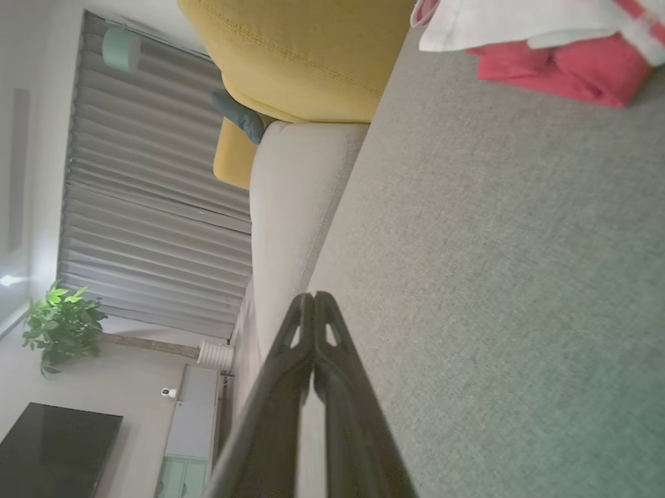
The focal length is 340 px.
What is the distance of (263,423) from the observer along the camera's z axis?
6.0 centimetres

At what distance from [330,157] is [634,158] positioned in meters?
0.551

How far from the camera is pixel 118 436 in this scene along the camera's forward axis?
2.504 m

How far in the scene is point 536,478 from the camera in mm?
121

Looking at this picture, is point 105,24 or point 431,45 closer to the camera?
point 431,45

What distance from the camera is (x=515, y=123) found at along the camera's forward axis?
17.8cm

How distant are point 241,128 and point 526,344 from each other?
8.026 feet

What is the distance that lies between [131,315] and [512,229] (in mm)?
4519

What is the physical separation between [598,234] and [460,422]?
0.097 metres

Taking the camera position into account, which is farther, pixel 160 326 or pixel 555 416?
pixel 160 326

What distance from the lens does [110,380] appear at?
298.3 cm

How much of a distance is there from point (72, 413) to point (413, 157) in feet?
11.007

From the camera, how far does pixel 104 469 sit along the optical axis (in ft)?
7.171

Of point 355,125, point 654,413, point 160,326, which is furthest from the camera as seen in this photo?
point 160,326

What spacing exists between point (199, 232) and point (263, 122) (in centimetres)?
185.2

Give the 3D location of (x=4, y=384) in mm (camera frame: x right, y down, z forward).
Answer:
(-2745, 1130, 2527)

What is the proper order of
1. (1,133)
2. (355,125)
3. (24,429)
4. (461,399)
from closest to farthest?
(461,399), (355,125), (24,429), (1,133)

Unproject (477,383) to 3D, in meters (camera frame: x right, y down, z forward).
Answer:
(0.065, 0.061, 0.153)

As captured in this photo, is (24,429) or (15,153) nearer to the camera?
(24,429)

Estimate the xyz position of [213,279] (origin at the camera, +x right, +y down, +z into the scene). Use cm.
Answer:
(-141.5, 35.7, 395.1)

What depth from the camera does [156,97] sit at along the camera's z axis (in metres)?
3.257

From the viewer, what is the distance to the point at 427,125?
0.837 ft

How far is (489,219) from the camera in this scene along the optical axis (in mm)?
174
